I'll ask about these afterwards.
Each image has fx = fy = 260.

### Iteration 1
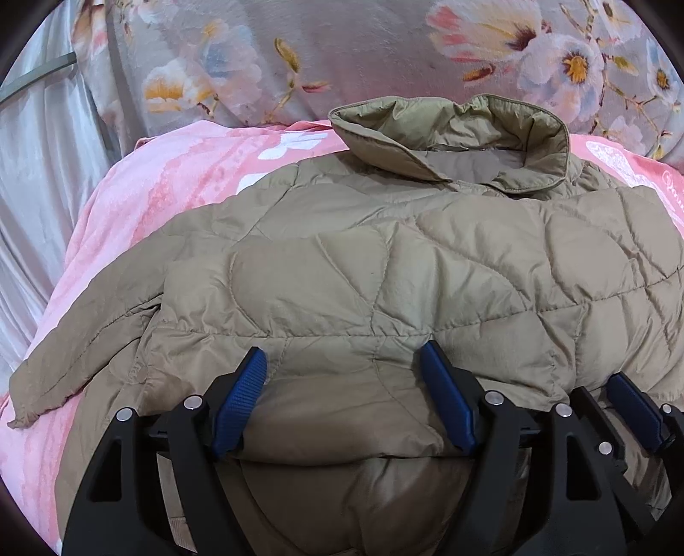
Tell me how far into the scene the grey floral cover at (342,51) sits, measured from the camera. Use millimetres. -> ~282 millimeters.
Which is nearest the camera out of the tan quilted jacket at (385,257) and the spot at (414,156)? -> The tan quilted jacket at (385,257).

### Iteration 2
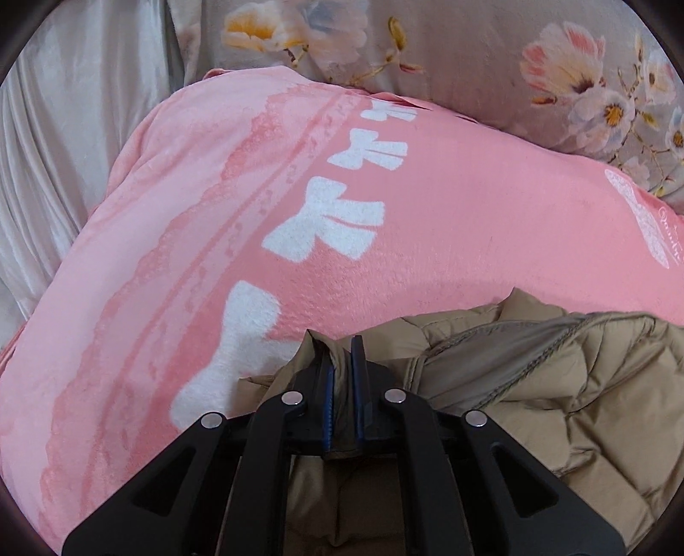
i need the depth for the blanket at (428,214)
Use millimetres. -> ~243 millimeters.
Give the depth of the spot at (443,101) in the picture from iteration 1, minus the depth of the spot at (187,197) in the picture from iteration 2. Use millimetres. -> -42 millimeters.
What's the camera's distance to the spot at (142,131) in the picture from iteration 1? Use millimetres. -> ~394 millimeters.
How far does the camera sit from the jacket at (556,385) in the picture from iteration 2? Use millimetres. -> ~95 millimeters.
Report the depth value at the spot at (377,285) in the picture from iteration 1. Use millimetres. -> ~130 millimeters.
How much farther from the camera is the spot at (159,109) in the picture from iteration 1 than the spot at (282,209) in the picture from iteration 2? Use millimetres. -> 124 millimeters.
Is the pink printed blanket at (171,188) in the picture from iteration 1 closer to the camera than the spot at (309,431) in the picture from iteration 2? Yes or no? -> No.
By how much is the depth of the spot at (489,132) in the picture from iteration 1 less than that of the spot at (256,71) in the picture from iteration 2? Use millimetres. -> 144 millimeters.
